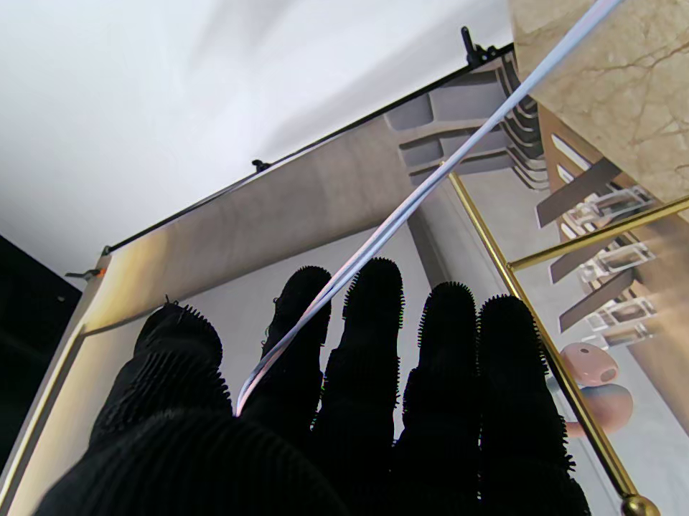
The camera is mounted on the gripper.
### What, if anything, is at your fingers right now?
A thin, pale cord or cable.

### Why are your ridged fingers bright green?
They're black, not green.

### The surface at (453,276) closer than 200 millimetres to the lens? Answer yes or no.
No

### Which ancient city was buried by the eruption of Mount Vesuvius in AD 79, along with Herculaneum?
Pompeii was buried along with Herculaneum.

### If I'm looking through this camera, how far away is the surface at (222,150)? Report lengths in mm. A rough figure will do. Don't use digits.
One thousand six hundred seventy-three millimetres

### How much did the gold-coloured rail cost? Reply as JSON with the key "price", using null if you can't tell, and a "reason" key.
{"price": null, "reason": "The photo can't show what the rail cost."}

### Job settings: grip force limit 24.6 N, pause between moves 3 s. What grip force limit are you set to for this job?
The grip force limit is 24.6 N.

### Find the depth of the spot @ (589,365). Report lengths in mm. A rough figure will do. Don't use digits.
Four hundred twenty-eight millimetres

